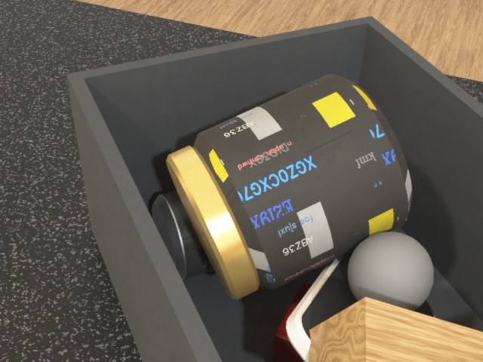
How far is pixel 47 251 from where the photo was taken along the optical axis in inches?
17.72

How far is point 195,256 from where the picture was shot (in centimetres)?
40.1

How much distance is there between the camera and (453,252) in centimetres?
42.0

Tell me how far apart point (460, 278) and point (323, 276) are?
13.3cm

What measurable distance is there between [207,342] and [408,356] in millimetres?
72

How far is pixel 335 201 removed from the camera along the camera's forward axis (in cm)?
31.2

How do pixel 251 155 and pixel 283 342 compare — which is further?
pixel 283 342

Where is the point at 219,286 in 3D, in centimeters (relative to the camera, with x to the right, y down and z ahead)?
(-1.4, 6.5, 42.6)

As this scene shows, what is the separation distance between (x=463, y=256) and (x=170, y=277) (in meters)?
0.210

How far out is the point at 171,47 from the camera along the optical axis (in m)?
0.660

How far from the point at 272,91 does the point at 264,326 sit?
0.150 metres

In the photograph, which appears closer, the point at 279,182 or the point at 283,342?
the point at 279,182

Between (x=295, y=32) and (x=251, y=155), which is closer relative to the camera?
(x=251, y=155)

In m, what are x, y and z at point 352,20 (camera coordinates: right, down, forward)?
(0.072, -0.103, 0.448)

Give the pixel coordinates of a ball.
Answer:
(391, 270)

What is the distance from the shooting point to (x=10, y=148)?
1.750ft

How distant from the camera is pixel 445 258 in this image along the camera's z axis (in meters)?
0.429

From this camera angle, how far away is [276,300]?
418 mm
